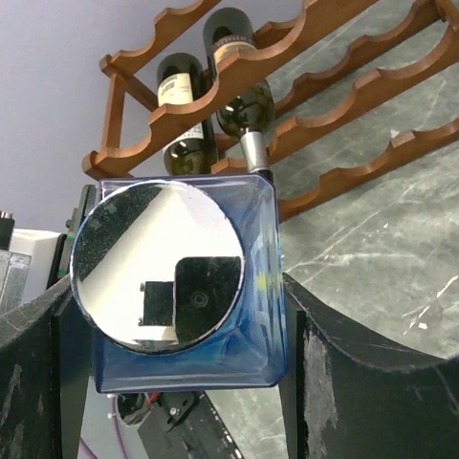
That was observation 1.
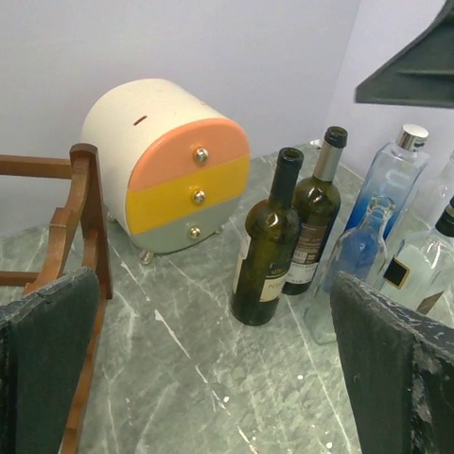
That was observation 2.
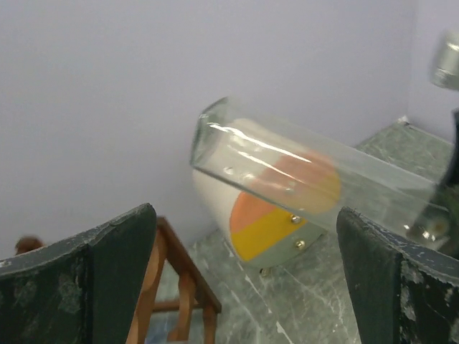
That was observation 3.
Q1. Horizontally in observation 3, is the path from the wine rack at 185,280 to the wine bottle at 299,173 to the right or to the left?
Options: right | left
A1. right

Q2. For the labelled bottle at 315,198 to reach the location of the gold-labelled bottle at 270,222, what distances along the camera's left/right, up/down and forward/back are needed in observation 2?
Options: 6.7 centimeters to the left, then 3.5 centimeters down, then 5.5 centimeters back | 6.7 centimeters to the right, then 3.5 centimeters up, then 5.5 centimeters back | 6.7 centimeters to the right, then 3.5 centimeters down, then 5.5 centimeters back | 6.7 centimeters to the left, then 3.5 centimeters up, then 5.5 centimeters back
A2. 6.7 centimeters to the left, then 3.5 centimeters down, then 5.5 centimeters back

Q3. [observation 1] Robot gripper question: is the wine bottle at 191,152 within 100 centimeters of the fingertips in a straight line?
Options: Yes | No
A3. Yes

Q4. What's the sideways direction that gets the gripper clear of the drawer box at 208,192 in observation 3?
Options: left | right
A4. right

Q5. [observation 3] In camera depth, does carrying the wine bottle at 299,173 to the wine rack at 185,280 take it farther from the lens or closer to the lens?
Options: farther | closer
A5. farther

